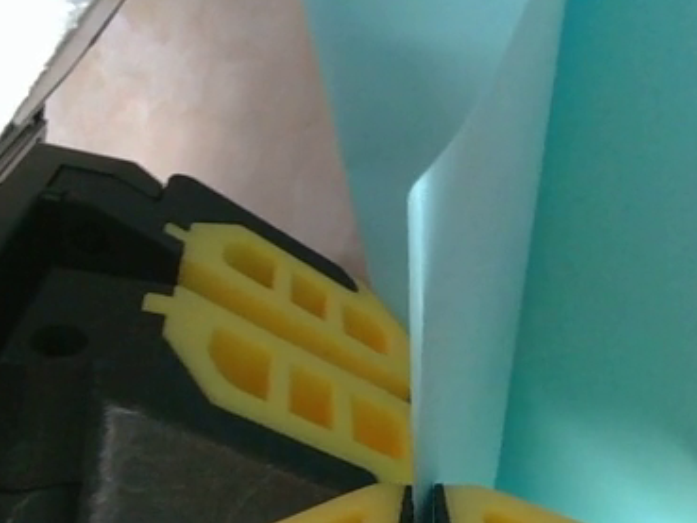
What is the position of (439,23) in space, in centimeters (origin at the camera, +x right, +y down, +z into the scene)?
(1.7, -4.5, 13.8)

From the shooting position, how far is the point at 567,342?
0.391ft

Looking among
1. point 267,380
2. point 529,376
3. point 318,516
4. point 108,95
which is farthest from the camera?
point 108,95

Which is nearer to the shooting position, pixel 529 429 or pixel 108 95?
pixel 529 429

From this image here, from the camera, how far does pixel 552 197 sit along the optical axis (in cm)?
12.0

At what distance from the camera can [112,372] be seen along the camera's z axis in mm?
90

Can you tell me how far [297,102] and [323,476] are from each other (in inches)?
3.85

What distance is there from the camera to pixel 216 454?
3.55 inches

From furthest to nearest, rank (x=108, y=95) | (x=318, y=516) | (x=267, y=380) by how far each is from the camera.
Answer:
(x=108, y=95), (x=267, y=380), (x=318, y=516)

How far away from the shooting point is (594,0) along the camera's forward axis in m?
0.114

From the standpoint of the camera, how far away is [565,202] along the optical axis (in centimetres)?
11.8

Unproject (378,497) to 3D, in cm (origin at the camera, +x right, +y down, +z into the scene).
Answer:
(0.4, 2.7, 8.5)

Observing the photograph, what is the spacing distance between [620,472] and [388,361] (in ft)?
0.136

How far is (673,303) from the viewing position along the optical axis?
10.6 centimetres

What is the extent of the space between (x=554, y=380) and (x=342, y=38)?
0.085 metres

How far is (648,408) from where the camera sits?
0.109 m

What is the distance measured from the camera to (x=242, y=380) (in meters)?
0.106

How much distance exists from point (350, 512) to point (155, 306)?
0.039 meters

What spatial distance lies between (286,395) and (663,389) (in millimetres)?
56

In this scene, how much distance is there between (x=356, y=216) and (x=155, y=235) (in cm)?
5.4

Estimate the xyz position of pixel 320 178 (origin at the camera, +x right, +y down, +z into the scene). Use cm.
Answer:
(-0.6, -1.8, 16.5)

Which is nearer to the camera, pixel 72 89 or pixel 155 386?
pixel 155 386

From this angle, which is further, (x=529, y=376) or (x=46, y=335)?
(x=529, y=376)
